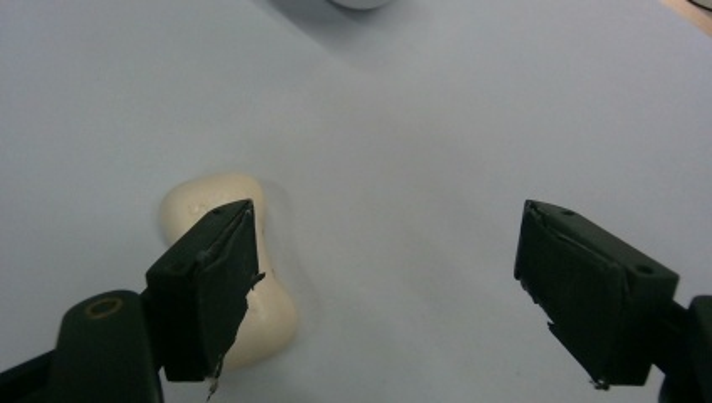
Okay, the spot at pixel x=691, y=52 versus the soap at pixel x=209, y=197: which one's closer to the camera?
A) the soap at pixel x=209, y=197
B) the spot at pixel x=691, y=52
A) the soap at pixel x=209, y=197
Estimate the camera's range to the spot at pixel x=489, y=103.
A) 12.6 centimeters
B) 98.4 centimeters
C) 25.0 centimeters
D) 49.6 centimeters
C) 25.0 centimeters
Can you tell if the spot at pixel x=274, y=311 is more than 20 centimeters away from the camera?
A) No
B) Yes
A) No
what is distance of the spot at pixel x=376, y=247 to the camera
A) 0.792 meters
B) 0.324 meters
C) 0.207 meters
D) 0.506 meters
C) 0.207 meters
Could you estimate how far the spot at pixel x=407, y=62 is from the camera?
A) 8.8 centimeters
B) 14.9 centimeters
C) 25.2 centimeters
C) 25.2 centimeters
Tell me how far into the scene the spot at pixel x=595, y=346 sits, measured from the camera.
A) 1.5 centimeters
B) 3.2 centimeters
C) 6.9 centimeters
C) 6.9 centimeters
